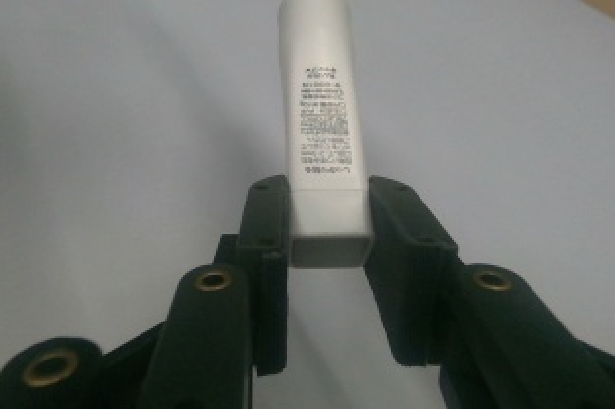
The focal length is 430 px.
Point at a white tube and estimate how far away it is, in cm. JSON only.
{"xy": [331, 229], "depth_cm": 7.9}
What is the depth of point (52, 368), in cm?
5.5
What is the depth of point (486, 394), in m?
0.063
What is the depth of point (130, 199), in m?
0.162
